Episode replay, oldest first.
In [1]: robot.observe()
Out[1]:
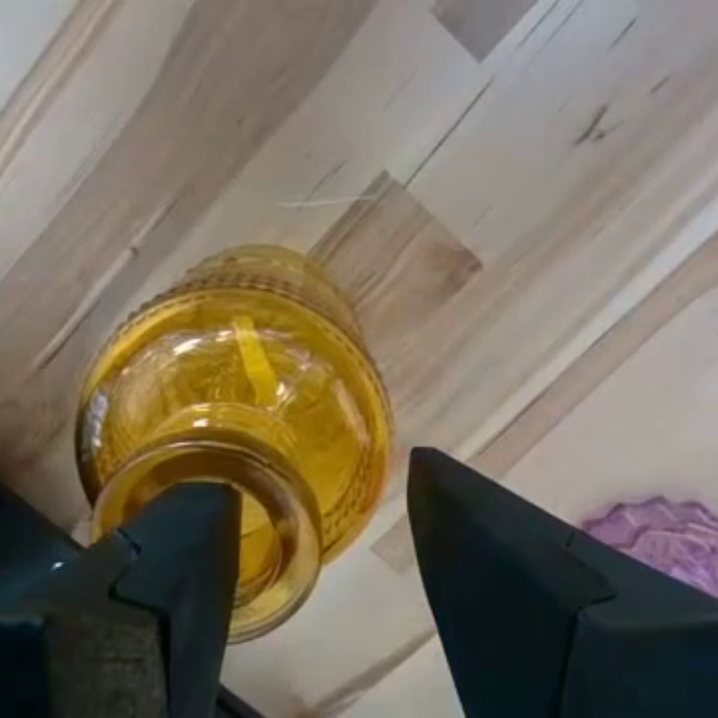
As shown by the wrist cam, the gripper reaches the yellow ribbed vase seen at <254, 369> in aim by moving up.
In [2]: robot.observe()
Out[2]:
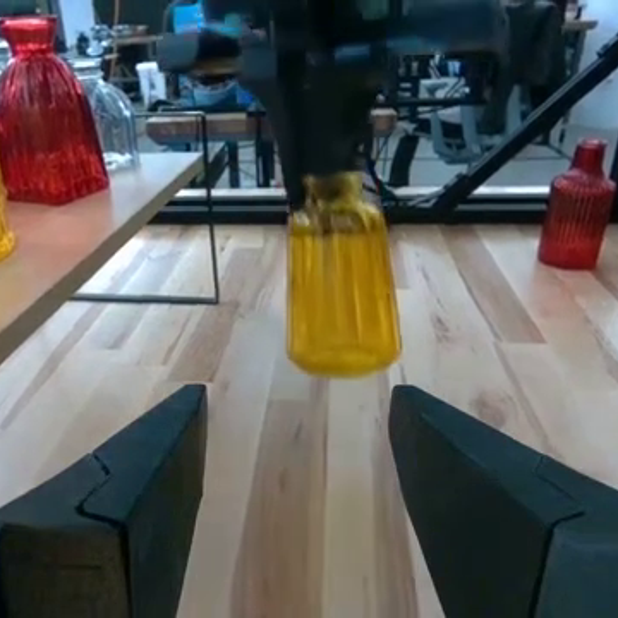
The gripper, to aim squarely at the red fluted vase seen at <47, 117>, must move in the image up.
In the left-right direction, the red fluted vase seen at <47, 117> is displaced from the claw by 14.2 cm to the left.
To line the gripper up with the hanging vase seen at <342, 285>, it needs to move 3.6 cm to the right.
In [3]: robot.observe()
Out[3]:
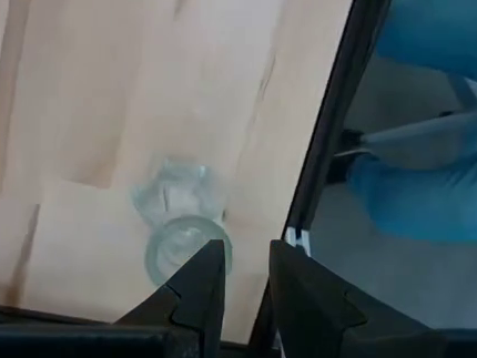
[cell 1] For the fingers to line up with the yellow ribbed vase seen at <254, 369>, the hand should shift 1.4 cm to the left.
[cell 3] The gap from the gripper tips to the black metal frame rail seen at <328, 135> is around 20.7 cm.
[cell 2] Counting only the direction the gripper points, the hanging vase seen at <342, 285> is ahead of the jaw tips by 19.2 cm.
